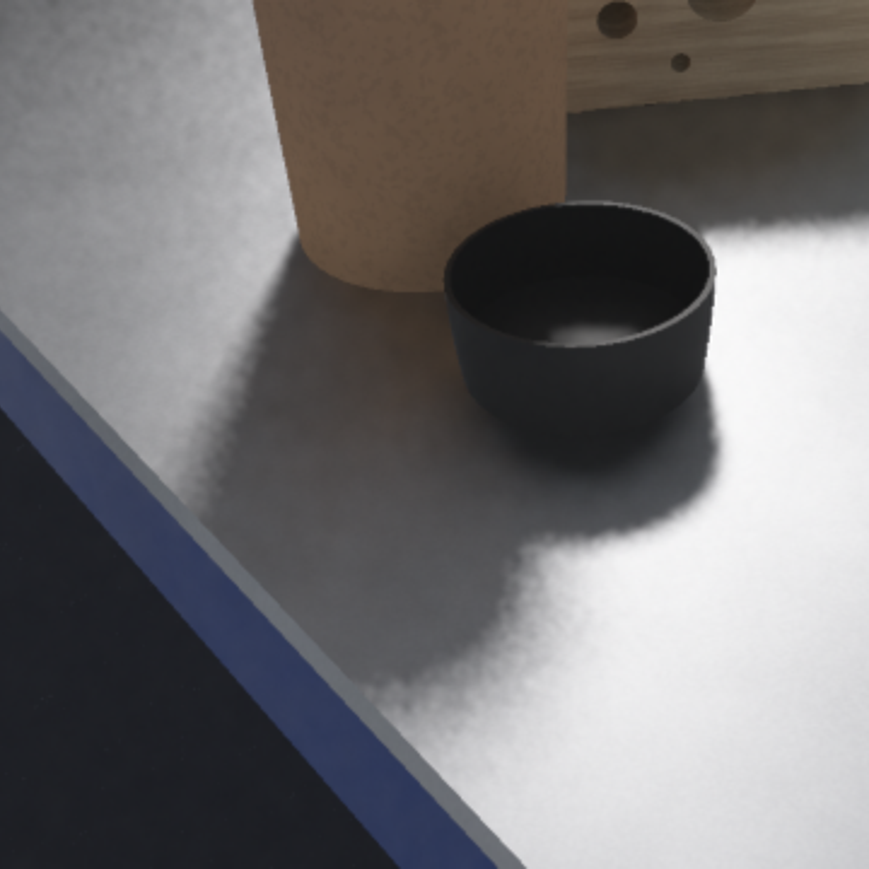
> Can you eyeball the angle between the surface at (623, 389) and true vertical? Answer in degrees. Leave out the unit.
6
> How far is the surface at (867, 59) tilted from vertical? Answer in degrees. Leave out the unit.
0
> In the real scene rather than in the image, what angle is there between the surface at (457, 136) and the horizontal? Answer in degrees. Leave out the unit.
87
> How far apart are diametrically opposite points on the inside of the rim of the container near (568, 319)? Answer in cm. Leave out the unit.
4
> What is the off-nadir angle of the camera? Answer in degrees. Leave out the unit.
53
